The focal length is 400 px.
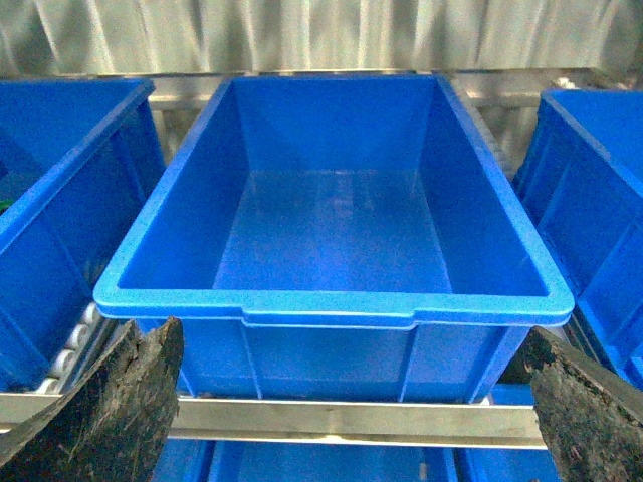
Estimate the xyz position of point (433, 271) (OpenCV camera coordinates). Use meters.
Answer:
(0.149, 0.034, 0.536)

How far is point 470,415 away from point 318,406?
0.135 m

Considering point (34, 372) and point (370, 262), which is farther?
point (370, 262)

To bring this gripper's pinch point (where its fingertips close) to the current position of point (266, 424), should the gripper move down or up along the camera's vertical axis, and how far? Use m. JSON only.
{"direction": "down", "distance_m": 0.142}

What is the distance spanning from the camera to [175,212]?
0.406 meters

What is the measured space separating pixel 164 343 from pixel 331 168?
0.688m

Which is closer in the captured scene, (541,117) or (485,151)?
(485,151)

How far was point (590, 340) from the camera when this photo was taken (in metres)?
0.437

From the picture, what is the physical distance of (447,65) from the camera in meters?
1.229

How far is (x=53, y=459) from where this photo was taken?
62 mm

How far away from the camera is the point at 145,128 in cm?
63.1

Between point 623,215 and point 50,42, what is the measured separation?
4.240 ft

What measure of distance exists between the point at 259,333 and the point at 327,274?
0.792 ft

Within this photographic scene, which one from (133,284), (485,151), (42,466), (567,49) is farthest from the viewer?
(567,49)

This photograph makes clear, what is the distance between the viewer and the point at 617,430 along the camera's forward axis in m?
0.071

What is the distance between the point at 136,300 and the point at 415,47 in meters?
1.207

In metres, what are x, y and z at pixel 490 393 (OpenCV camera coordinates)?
(0.158, 0.138, 0.371)

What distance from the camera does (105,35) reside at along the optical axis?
109.4 centimetres

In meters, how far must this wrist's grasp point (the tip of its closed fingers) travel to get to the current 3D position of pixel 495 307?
0.202

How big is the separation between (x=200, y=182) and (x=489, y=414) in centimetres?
39.8

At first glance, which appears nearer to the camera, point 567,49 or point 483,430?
point 483,430

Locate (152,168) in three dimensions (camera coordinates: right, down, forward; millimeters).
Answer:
(-276, -126, 647)

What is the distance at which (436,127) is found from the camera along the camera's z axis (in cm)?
61.3

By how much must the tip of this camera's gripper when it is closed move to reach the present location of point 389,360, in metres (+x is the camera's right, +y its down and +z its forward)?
(0.049, 0.074, 0.235)

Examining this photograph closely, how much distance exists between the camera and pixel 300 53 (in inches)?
48.77

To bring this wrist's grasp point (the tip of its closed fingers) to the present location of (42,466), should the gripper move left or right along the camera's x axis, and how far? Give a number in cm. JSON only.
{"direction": "left", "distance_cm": 5.1}

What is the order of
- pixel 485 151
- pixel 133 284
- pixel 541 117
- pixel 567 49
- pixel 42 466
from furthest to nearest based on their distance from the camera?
pixel 567 49
pixel 541 117
pixel 485 151
pixel 133 284
pixel 42 466
